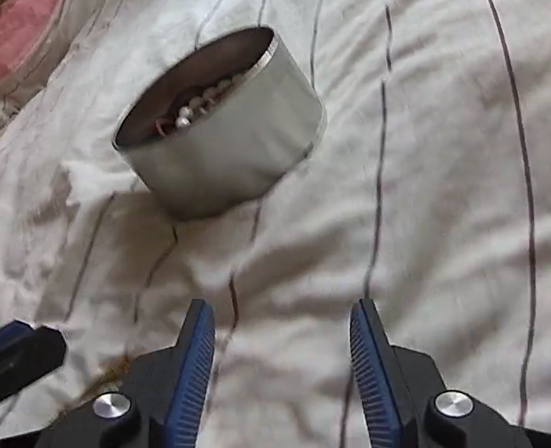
Is the camera more than 0.5 m away from the point at (x=311, y=103)?
no
Find the distance between the point at (x=258, y=332) and the point at (x=502, y=365).
about 0.085 m
Looking at this photo, what's the depth of the point at (x=502, y=365)?
about 0.116 m
Which one's further back, the point at (x=421, y=421) or the point at (x=258, y=332)?
the point at (x=258, y=332)
The point at (x=218, y=430) — depth?
about 0.152 m
